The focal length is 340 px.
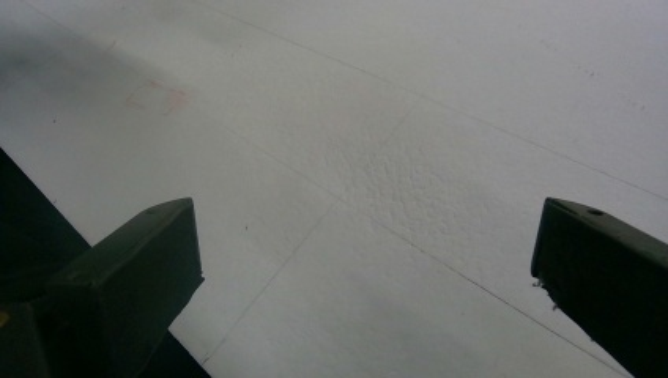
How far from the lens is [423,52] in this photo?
9.77 inches

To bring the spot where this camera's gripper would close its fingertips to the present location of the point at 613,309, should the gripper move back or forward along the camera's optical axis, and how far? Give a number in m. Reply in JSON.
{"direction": "back", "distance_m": 0.041}

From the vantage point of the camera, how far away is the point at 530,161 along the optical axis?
0.195m

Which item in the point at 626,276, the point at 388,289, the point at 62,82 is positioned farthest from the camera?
the point at 62,82

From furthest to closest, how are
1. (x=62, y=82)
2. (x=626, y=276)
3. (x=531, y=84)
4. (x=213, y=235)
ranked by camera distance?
(x=62, y=82), (x=531, y=84), (x=213, y=235), (x=626, y=276)

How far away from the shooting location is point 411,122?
219mm

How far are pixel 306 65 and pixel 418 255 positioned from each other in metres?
0.164

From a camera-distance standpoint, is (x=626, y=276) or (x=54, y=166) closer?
(x=626, y=276)

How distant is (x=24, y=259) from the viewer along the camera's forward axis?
8.09 inches

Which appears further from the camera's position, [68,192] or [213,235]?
[68,192]

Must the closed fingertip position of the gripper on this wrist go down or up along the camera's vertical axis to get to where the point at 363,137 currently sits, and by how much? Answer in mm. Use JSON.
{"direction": "up", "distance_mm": 39}

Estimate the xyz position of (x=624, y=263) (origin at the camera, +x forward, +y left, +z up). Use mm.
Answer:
(68, -58, -15)

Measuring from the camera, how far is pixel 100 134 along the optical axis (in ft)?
0.821

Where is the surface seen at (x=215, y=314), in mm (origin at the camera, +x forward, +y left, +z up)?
(176, 61, -65)

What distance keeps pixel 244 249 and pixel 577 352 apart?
0.543 ft

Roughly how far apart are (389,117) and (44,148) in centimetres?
25.1

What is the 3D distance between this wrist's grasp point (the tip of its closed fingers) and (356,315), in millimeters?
78

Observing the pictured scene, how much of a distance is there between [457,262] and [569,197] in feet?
0.235

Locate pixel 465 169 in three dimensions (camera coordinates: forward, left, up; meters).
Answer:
(0.198, -0.076, 0.011)

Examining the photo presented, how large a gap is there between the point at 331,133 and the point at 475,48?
0.403ft

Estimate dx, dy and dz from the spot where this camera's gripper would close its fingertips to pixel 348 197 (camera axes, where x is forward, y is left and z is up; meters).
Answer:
(0.086, 0.000, 0.001)

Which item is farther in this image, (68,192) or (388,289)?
(68,192)

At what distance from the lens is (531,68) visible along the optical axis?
22.8 centimetres

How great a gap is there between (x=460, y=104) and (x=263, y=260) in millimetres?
156

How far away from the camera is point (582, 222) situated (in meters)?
0.077

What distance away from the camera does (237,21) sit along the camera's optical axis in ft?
0.973

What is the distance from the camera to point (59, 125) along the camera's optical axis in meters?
0.261
